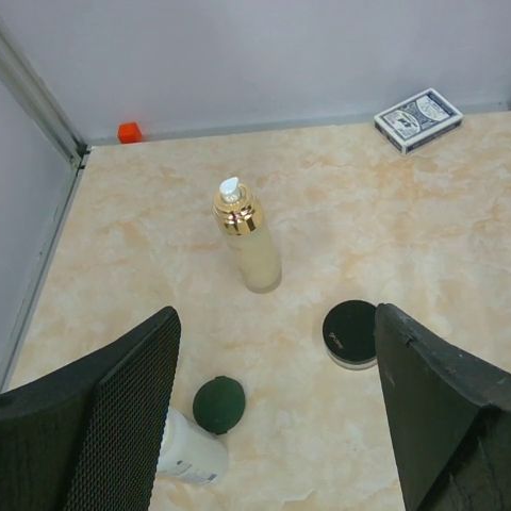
Operator: Counting pixel columns from the left edge, does the black round compact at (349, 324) sit in a higher-numbered column than the white bottle at (192, 462)?
A. yes
B. no
Robot: A
Operator: If the black round compact were pushed to the left in the image, would it end up nearer the photo's centre?
A. no
B. yes
Robot: B
